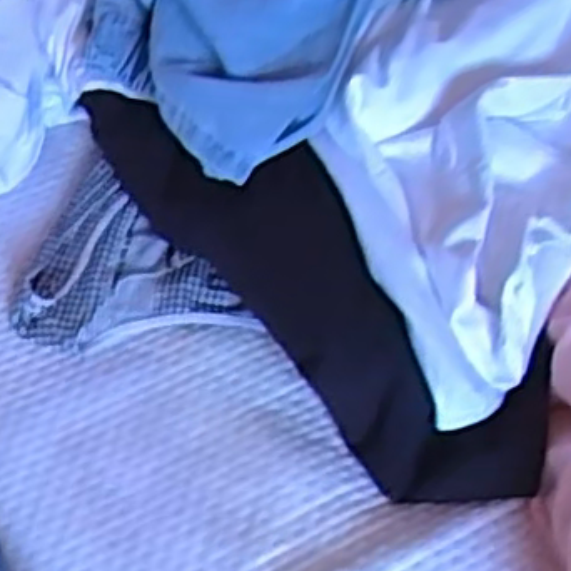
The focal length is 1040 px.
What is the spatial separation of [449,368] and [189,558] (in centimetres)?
18.1

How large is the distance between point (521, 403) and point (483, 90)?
0.614 feet

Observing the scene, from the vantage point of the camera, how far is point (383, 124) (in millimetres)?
674

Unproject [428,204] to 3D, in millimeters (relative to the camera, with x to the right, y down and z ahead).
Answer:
(84, -48, 645)

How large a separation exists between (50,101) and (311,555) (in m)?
0.375

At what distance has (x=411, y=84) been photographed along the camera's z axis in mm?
663

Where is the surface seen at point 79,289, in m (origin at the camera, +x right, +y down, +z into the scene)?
(-0.134, 0.003, 0.667)

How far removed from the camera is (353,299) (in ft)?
2.139

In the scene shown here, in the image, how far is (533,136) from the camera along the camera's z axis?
67.0 cm

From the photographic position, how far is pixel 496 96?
0.648 m

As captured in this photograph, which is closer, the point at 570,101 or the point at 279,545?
the point at 279,545

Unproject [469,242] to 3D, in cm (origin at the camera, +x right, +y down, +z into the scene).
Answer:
(10.5, -2.4, 62.0)

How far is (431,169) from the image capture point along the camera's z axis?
65.9cm

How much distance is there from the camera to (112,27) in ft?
2.326

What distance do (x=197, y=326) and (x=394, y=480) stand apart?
0.511 ft

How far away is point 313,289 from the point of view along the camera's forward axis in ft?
2.200

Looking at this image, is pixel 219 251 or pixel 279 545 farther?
pixel 219 251

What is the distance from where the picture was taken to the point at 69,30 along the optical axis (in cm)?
74.6

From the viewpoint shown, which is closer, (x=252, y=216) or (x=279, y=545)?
(x=279, y=545)

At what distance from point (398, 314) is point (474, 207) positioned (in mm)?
77

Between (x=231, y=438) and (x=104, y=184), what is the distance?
20.7cm
